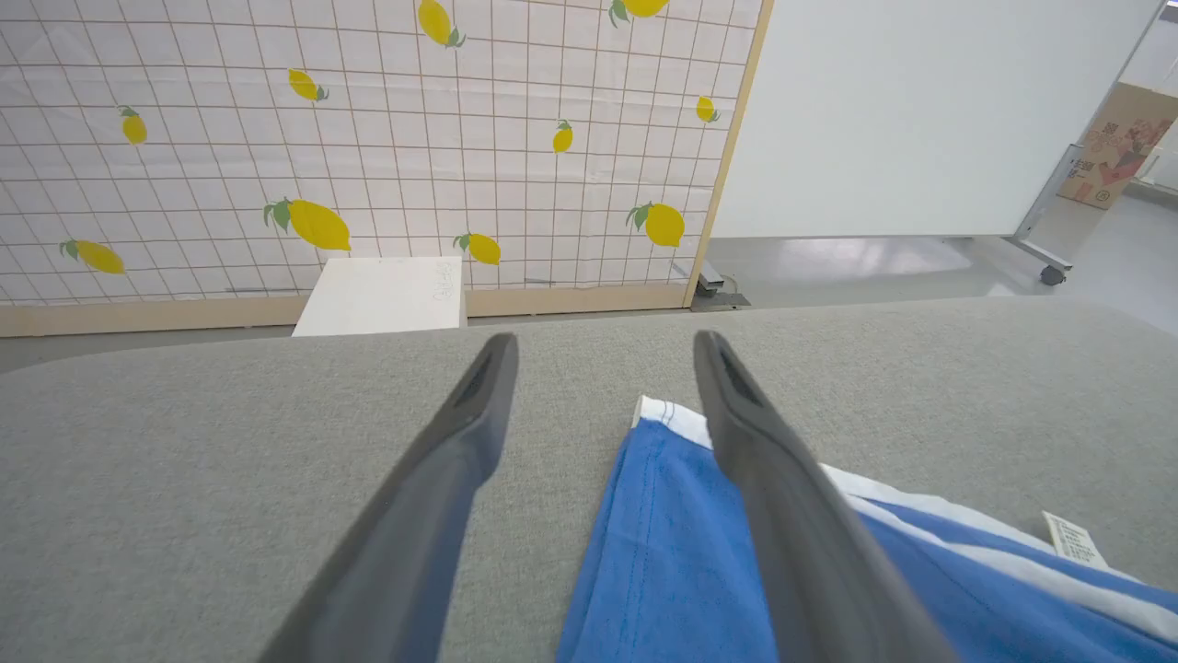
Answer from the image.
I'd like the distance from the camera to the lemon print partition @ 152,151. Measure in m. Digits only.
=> 0.587
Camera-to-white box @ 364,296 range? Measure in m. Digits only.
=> 0.678
